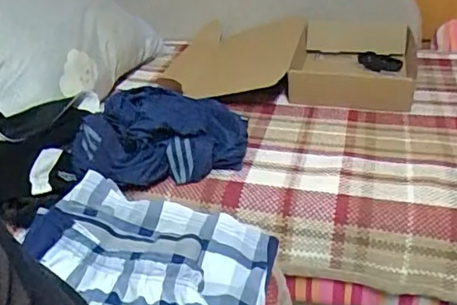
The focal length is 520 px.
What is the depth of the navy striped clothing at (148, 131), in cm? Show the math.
Endpoints: (73, 139), (248, 139)
Actual size ≈ 32.6 cm
Apparent size = 248 - 73 = 175 px
Depth = focal length × actual size / apparent size = 520 × 32.6 / 175 = 96.9 cm
